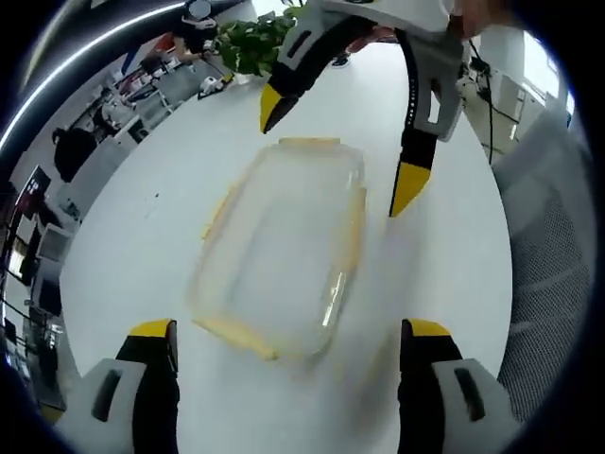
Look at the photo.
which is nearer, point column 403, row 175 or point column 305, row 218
point column 403, row 175
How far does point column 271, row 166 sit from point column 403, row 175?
approximately 20.6 cm
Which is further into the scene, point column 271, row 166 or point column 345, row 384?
point column 271, row 166
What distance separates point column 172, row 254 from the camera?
approximately 24.2 cm
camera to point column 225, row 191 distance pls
approximately 27.9 cm
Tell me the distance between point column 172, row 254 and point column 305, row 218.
approximately 19.4 cm
